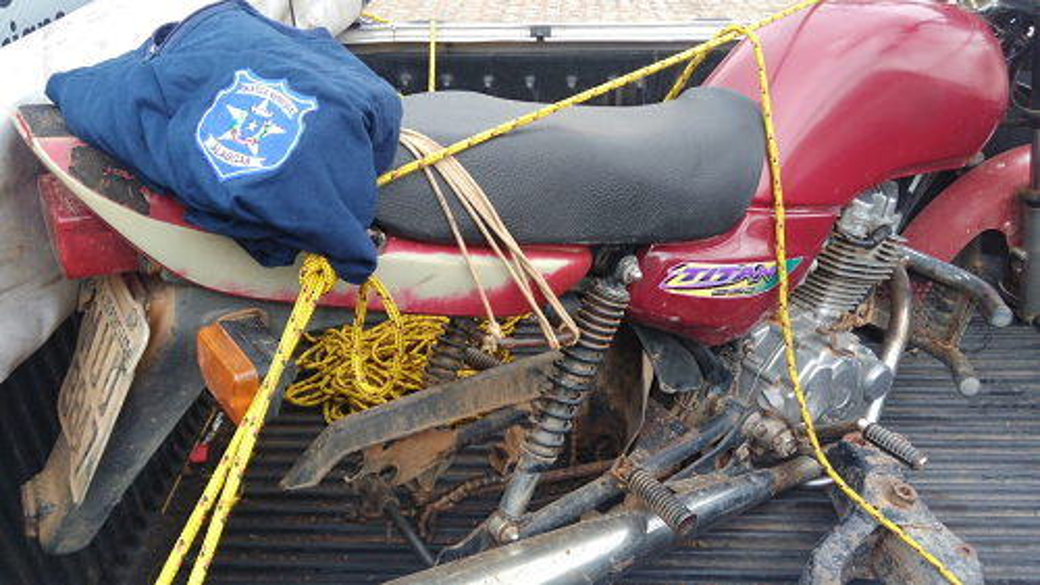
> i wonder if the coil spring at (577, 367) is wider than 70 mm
No
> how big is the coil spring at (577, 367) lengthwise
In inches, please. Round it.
It's 9 in long.
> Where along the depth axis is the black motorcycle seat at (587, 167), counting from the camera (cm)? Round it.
The black motorcycle seat at (587, 167) sits about 113 cm away.
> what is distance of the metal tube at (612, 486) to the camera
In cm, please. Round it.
About 134 cm.
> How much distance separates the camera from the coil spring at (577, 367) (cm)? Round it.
Somewhere near 123 cm.
